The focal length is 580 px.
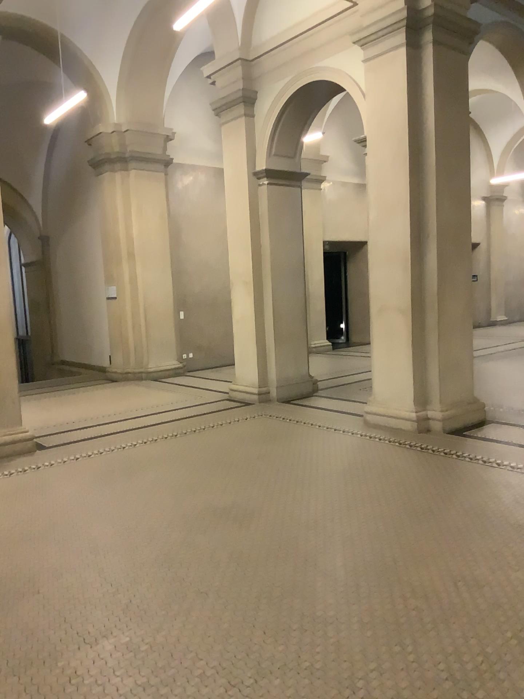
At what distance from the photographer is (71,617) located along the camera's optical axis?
9.41ft

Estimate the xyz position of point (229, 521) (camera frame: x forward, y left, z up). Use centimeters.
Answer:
(392, 21, -121)

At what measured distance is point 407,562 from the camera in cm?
321

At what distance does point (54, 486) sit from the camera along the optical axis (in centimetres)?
479

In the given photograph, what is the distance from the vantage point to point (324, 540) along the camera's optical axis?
3.55m

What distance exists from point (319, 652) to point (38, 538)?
7.12ft

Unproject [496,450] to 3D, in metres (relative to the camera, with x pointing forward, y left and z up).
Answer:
(5.00, -2.03, -0.94)

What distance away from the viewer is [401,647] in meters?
2.49

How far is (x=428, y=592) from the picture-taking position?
290 cm

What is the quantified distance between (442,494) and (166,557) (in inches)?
79.8

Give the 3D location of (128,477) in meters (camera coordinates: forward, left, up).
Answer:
(4.89, 1.12, -1.15)

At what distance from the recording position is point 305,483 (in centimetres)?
457

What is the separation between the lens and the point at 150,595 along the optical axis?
3.03 metres

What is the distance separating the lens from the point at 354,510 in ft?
13.1

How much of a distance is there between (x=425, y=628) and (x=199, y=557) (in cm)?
138
